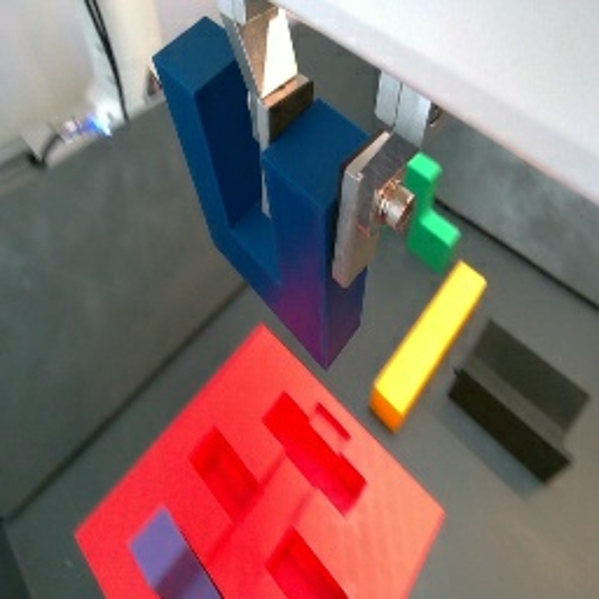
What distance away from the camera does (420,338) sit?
0.433 m

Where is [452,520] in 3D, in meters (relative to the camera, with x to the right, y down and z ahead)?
(0.163, 0.167, 0.371)

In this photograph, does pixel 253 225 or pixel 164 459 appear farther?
pixel 164 459

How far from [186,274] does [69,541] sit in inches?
9.68

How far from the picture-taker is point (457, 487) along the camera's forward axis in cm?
38.7

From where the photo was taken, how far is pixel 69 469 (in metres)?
0.395

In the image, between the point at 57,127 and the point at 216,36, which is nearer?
the point at 216,36

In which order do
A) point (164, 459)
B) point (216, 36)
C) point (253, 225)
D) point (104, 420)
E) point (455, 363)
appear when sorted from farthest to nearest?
point (455, 363) → point (104, 420) → point (164, 459) → point (253, 225) → point (216, 36)

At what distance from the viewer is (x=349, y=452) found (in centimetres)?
34.9

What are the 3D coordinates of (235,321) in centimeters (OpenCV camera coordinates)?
(-7.6, 2.0, 48.8)

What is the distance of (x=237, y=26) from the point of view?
4.67 inches

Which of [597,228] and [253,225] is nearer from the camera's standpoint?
[253,225]

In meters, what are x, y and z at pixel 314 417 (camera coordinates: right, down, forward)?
(0.023, 0.089, 0.376)

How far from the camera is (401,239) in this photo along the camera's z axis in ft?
1.854

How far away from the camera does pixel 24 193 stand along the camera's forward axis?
1.243 feet

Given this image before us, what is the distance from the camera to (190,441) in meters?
0.354

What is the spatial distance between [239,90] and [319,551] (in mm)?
274

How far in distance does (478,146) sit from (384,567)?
1.614 ft

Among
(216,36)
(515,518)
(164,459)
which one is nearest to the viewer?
(216,36)

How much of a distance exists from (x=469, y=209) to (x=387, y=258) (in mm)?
155

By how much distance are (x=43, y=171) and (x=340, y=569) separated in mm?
417

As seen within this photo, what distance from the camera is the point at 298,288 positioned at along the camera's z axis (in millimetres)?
174

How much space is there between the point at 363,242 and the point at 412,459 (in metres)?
0.323
